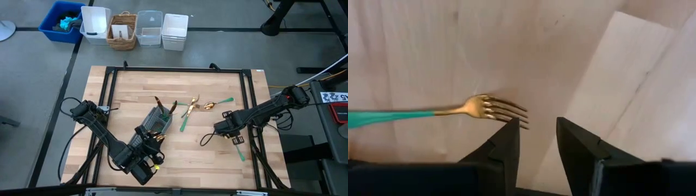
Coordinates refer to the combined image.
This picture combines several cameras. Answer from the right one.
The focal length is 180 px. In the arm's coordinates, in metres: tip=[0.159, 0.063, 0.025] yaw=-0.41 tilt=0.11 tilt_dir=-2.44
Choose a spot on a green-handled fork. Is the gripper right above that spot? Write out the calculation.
Green-handled fork: at (465, 111)
Spot straight below the gripper: (536, 99)
Gap right in the picture ~ -0.060 m
Gap up in the picture ~ -0.011 m
Picture right, in the arm's axes = (cos(yaw), sin(yaw)) = (cos(-0.41), sin(-0.41)) = (0.917, -0.399)
Picture up, in the arm's axes = (-sin(yaw), cos(yaw)) = (0.399, 0.917)
Move = gap right * picture right + gap up * picture up = -0.060 * (0.917, -0.399) + (-0.011) * (0.399, 0.917) = (-0.059, 0.014) m
Goal = tip + move = (0.159, 0.063) + (-0.059, 0.014) = (0.100, 0.077) m
Length of the move = sqrt((-0.059)**2 + 0.014**2) = 0.061 m
Lined up (within 0.02 m)? 0.061 >= 0.02, so no
